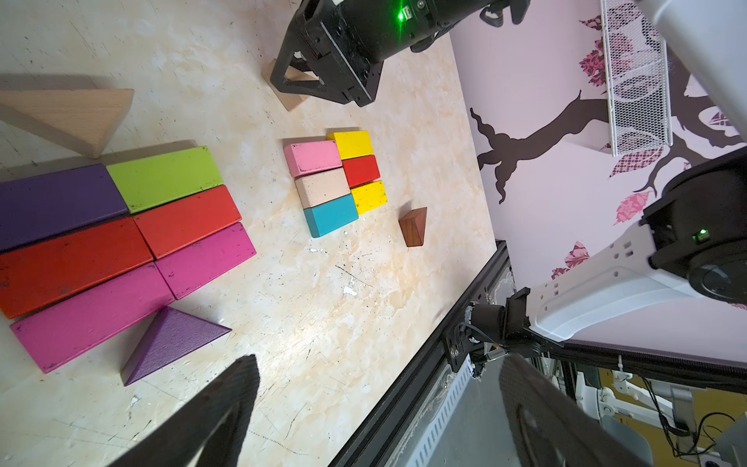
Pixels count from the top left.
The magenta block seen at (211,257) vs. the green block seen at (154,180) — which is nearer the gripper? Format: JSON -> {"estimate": "magenta block"}
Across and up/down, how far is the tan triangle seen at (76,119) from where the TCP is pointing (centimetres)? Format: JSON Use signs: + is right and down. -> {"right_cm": -16.2, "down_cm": -7.2}
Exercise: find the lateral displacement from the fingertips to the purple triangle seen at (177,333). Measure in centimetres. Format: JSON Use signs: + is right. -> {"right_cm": -12.3}
